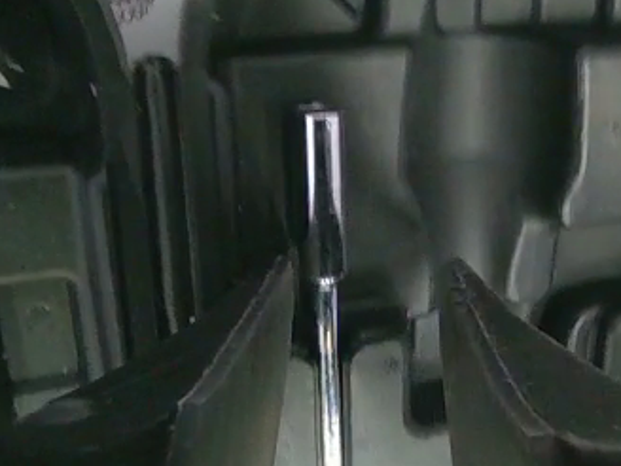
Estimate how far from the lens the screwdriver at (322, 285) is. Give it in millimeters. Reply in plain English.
The distance between the lens and the screwdriver at (322, 285) is 143 mm.
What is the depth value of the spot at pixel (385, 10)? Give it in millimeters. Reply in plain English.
The depth of the spot at pixel (385, 10) is 133 mm.
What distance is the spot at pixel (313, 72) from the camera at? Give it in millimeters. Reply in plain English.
Relative to the camera, the spot at pixel (313, 72) sits at a depth of 132 mm.
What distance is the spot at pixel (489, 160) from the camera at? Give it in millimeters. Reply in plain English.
The picture puts the spot at pixel (489, 160) at a depth of 146 mm.
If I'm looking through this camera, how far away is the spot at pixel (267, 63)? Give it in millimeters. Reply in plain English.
The spot at pixel (267, 63) is at a depth of 130 mm.
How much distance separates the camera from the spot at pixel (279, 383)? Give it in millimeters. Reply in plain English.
The spot at pixel (279, 383) is at a depth of 136 mm.
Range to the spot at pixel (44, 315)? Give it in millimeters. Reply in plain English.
Looking through the camera, the spot at pixel (44, 315) is about 126 mm away.
